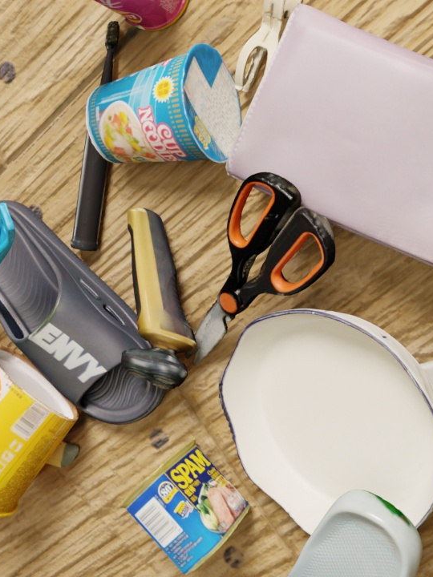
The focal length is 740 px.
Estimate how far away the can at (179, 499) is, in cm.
65.0
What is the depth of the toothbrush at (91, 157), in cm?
68.8
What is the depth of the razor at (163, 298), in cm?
65.8
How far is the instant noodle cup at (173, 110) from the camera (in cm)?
63.5
